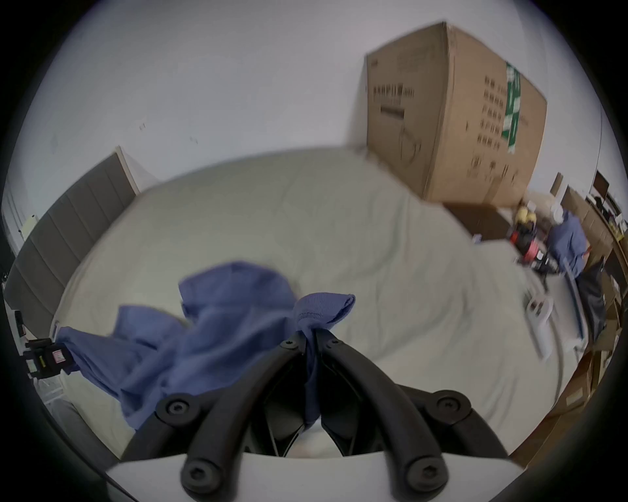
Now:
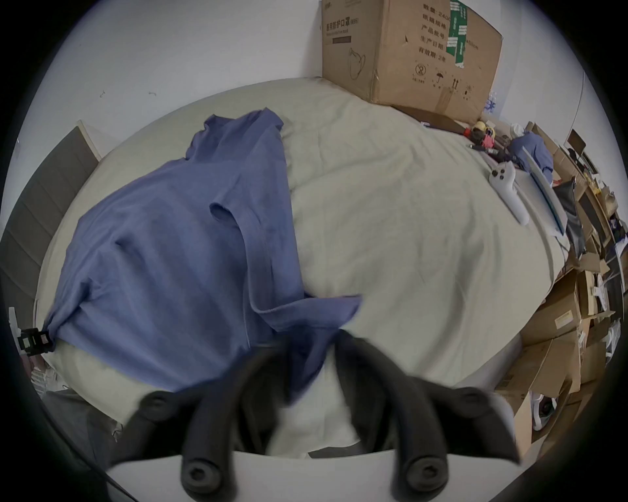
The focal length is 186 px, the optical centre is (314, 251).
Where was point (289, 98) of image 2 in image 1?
[340, 194]
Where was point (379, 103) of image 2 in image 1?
[431, 200]
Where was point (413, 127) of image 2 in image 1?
[466, 249]
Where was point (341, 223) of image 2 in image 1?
hidden
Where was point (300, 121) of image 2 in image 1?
[356, 247]
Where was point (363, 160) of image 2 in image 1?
[418, 326]
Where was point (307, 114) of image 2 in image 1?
[363, 233]
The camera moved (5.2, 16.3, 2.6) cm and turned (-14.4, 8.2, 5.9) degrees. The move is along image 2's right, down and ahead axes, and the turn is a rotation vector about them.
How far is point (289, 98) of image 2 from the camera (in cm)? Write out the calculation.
Match in image 1: (340, 194)
Lens distortion: too large to triangulate
Depth: about 41.8 cm
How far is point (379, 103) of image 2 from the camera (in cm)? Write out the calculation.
Match in image 1: (431, 200)
Lens distortion: too large to triangulate
Depth: about 41.5 cm
